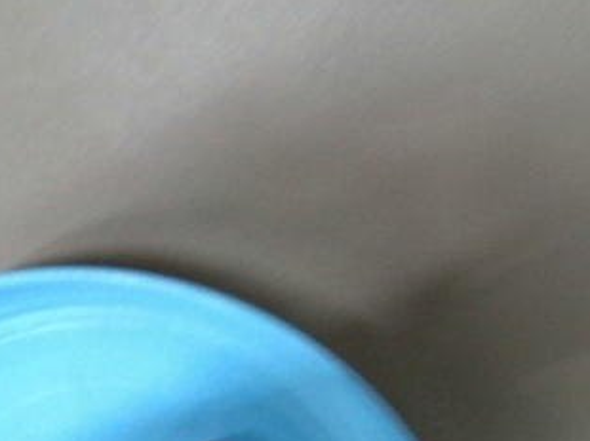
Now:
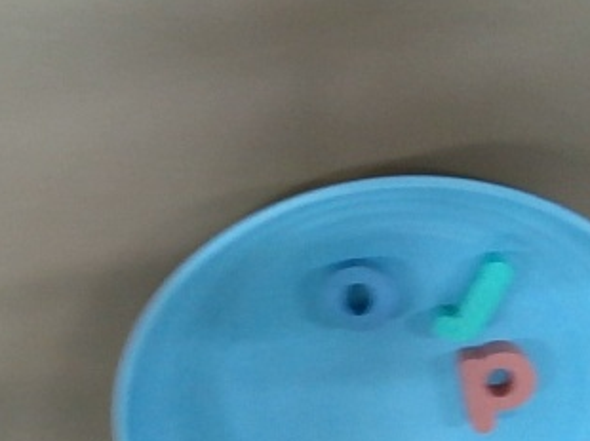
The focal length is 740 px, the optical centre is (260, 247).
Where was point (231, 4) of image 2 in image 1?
out of view
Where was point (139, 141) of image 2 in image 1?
out of view
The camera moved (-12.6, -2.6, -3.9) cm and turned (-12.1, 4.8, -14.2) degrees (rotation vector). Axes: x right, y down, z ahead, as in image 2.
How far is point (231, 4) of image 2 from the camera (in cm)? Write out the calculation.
Match in image 1: out of view, so can't triangulate
Estimated depth: about 21.7 cm
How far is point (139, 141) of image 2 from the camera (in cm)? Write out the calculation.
Match in image 1: out of view, so can't triangulate
Estimated depth: about 23.6 cm
